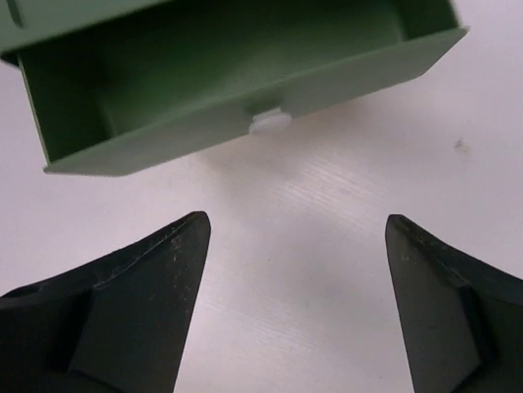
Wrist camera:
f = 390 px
The correct sideways move for the gripper to line up with the pulled-out green drawer @ (246,121) is to the left.
On the horizontal axis of the image, the gripper is positioned relative to the white knob @ (267,120) on the right.
